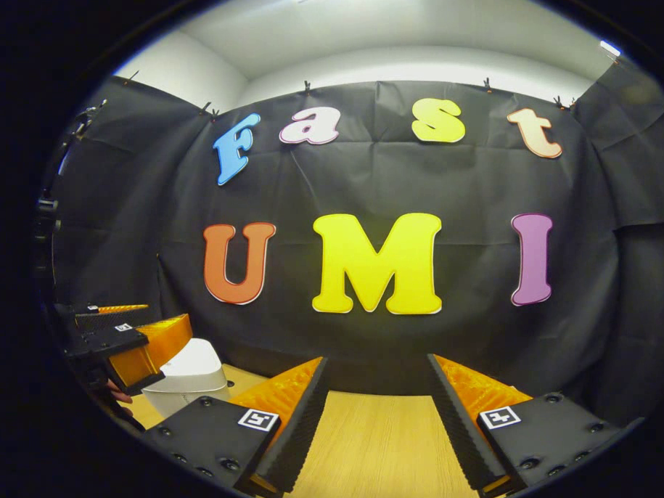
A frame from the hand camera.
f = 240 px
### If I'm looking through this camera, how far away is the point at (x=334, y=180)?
approximately 27.2 inches

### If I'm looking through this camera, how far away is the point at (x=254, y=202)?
approximately 29.6 inches

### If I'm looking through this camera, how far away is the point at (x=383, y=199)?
approximately 24.9 inches

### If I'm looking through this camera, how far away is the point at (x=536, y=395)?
approximately 16.4 inches

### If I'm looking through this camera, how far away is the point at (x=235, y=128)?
approximately 35.1 inches

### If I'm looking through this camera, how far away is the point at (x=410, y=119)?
approximately 27.7 inches

